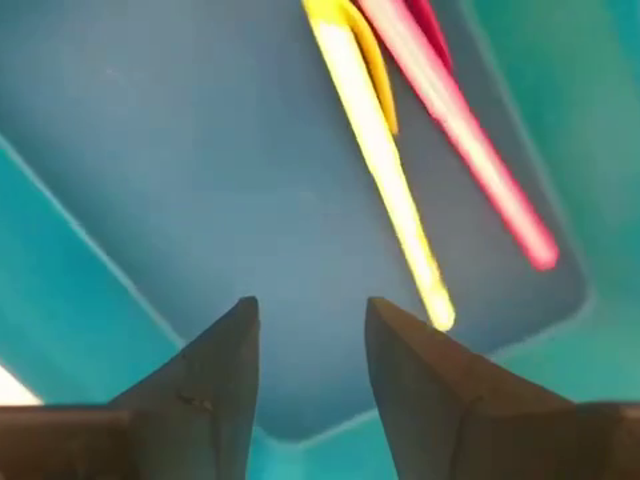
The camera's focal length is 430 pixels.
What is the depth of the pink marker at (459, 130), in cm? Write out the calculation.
Actual size ≈ 1.2 cm
Opposite edges: (448, 138), (478, 118)
Size in pixels = √((478 − 448)² + (138 − 118)²) = 36 px
Distance from the camera = focal length × actual size / size in pixels = 430 × 1.2 / 36 = 14.3 cm
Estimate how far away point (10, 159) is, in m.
0.170
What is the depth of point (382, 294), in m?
0.187
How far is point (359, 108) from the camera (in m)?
0.147
